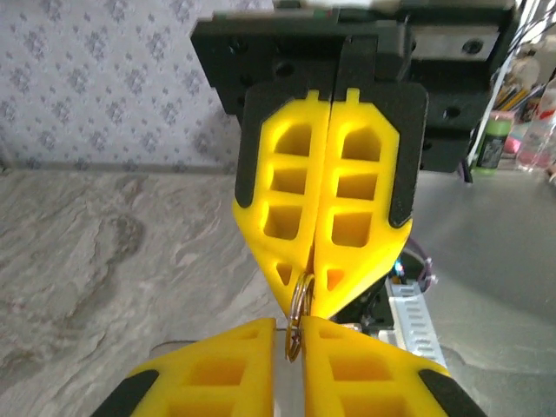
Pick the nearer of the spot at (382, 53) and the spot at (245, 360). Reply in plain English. Between the spot at (382, 53) and the spot at (245, 360), the one more in the foreground is the spot at (245, 360).
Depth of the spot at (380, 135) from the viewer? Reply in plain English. Along the camera's viewing axis, the spot at (380, 135) is 3.7 inches out.
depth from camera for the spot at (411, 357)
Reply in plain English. Relative to the camera, the spot at (411, 357) sits at a depth of 2.7 inches.
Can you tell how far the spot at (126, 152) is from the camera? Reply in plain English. The camera's distance to the spot at (126, 152) comes out to 30.0 inches.
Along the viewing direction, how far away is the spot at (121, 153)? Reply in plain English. The distance from the camera to the spot at (121, 153) is 30.0 inches.
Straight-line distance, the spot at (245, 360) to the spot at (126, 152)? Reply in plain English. Straight-line distance, the spot at (245, 360) to the spot at (126, 152): 31.1 inches.
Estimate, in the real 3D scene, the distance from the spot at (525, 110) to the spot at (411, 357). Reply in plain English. Measured point to point, the spot at (525, 110) and the spot at (411, 357) are 40.2 inches apart.
